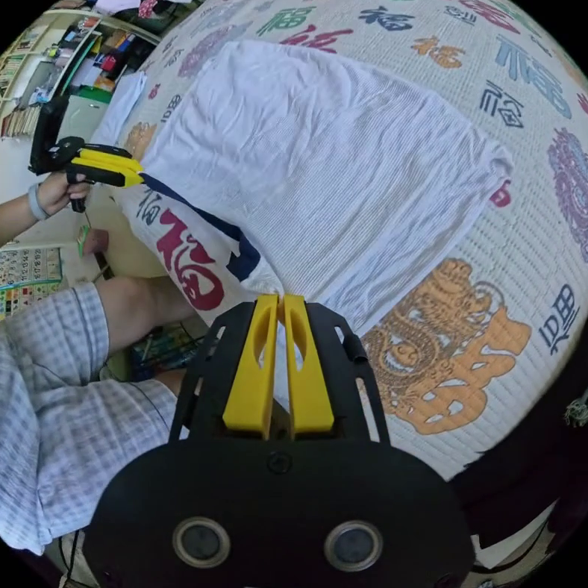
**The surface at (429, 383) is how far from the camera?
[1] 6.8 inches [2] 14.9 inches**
[1]

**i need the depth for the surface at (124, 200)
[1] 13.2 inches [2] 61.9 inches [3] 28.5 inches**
[1]

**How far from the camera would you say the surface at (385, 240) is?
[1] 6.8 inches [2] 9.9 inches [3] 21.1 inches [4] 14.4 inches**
[1]

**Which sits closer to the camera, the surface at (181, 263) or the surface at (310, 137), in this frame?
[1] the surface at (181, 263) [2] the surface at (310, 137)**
[2]

